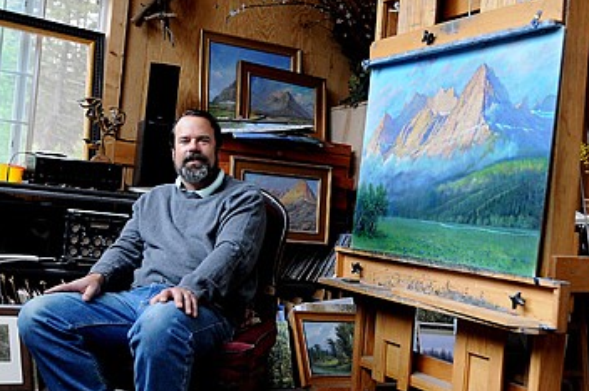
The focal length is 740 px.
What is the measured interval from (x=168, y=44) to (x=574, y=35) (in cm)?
261

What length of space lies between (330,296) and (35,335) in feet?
7.36

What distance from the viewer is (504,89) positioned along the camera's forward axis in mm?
2427

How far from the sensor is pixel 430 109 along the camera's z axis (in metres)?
2.75

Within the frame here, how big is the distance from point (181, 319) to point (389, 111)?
51.2 inches

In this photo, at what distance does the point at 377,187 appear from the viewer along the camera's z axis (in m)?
2.96

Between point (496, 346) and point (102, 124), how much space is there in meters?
2.48

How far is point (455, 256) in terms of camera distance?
2.51 metres

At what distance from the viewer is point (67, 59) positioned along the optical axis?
4084 millimetres

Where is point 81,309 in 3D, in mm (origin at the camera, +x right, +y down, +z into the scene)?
(-680, 366, 2340)

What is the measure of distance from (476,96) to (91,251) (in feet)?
6.33

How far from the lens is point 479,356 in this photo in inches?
95.4

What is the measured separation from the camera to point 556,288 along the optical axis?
2.14 m

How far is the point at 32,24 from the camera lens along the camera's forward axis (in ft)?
12.8

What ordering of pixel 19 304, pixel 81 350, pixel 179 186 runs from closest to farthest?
1. pixel 81 350
2. pixel 179 186
3. pixel 19 304

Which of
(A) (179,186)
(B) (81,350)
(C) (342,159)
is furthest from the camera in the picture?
(C) (342,159)

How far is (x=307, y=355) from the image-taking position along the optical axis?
3394 mm

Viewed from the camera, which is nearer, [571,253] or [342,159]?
[571,253]

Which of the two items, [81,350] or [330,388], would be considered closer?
[81,350]

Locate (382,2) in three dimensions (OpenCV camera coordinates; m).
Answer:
(0.36, -0.80, 3.10)

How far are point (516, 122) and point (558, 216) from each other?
12.9 inches

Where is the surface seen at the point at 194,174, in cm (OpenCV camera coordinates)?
(-35, -7, 260)

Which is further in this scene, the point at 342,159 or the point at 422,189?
the point at 342,159
